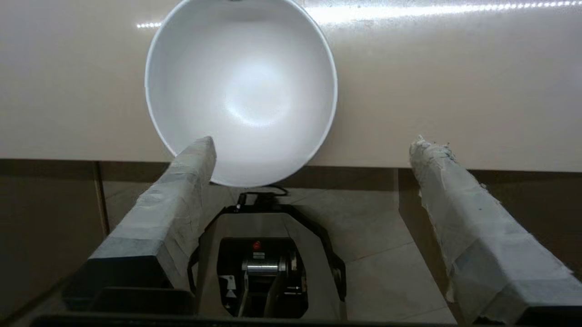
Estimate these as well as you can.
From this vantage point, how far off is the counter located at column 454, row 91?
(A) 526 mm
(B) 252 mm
(B) 252 mm
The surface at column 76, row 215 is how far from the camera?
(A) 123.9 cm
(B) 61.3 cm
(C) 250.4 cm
(A) 123.9 cm
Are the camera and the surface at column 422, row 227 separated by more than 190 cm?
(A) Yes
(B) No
(B) No
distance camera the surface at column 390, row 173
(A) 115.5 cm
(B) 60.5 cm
(A) 115.5 cm
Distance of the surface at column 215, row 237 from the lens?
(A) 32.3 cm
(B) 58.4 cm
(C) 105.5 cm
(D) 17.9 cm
(C) 105.5 cm
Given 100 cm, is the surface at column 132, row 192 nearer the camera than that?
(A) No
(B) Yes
(A) No
